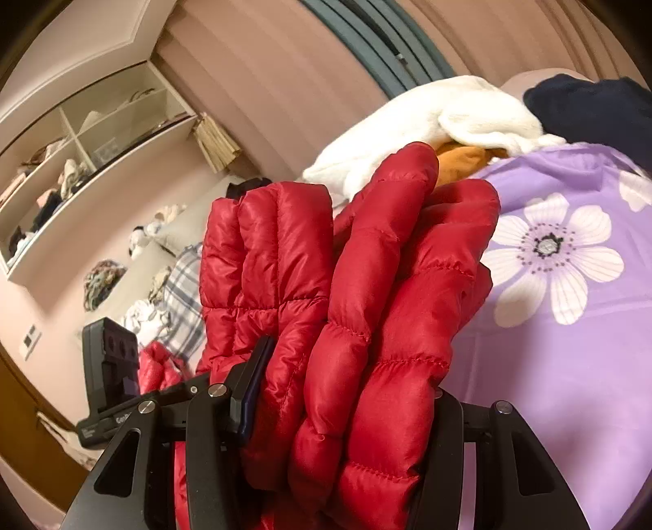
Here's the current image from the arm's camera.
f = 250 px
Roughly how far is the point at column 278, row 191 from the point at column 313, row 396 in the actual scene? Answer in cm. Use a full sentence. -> distance from the point at column 278, row 191 to the point at column 313, row 396 is roughly 8.9 centimeters
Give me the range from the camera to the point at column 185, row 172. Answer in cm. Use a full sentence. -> The point at column 185, row 172 has a depth from the camera of 142.8 centimeters.
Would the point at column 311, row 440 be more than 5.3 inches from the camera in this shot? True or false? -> False.
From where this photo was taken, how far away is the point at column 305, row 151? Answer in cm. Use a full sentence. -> The range from the camera to the point at column 305, row 151 is 135.8 centimeters.
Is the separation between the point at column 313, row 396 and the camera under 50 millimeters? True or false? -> False.
